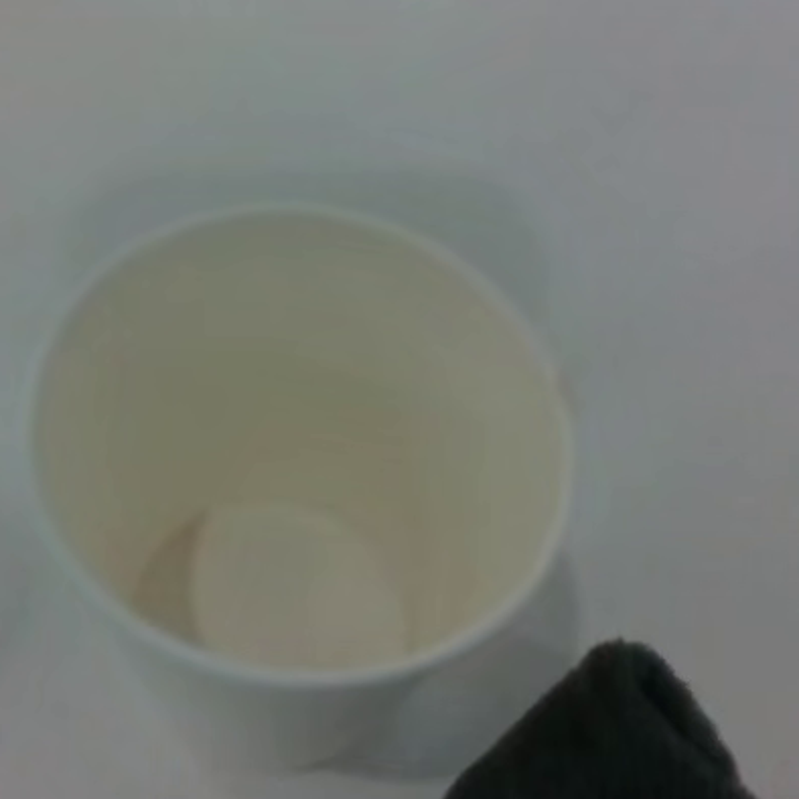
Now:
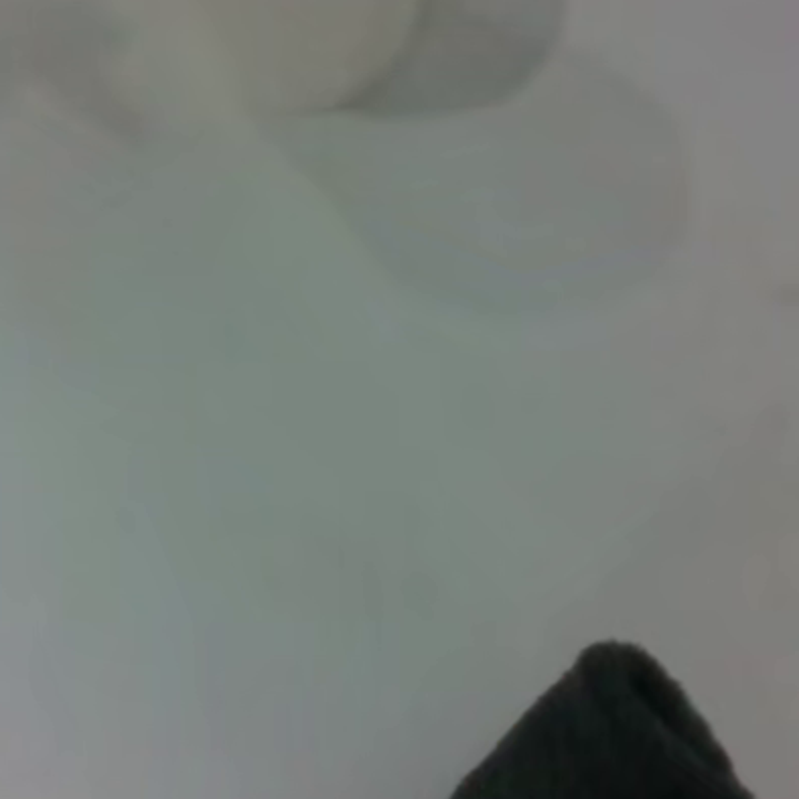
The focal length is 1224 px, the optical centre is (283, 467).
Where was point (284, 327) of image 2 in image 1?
out of view
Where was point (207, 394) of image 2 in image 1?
out of view
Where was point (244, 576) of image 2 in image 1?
out of view
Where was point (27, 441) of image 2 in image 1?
out of view
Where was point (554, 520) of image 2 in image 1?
out of view
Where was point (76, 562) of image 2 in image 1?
out of view
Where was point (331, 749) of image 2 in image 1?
out of view
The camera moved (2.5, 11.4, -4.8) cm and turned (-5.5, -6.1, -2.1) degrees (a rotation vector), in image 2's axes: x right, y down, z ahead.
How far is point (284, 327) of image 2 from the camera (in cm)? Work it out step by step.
Same point in image 1: out of view, so can't triangulate
Depth by eye ~ 26.8 cm
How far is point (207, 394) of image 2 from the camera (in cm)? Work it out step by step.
Same point in image 1: out of view, so can't triangulate
Depth by eye ~ 26.2 cm
